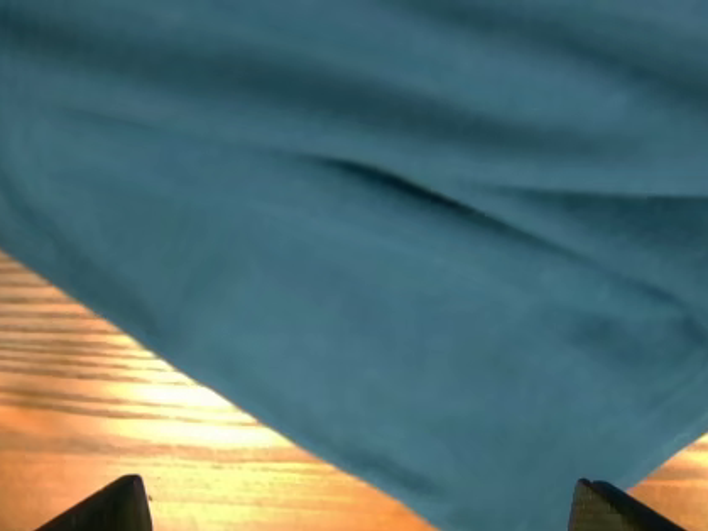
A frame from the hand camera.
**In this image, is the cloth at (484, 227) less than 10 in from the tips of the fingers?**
Yes

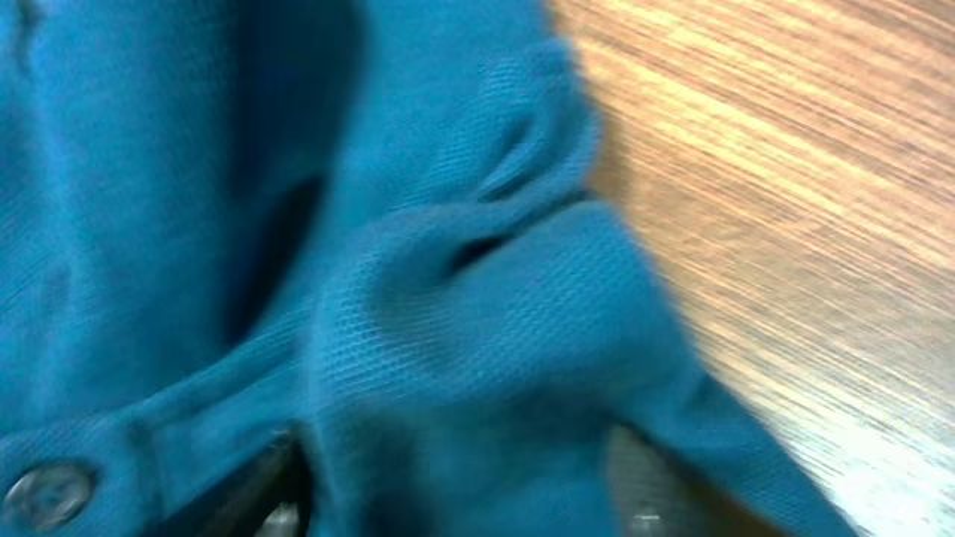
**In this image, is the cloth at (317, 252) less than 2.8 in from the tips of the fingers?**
Yes

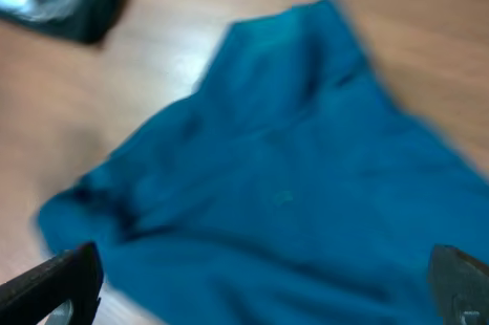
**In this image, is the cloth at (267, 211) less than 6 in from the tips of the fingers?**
No

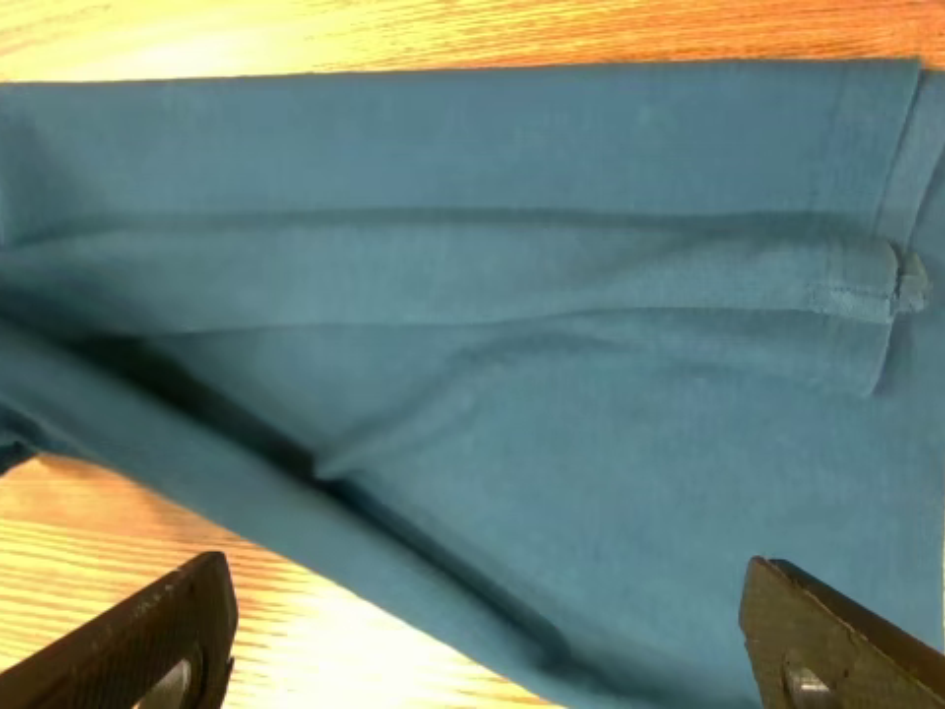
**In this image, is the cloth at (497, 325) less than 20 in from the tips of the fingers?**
Yes

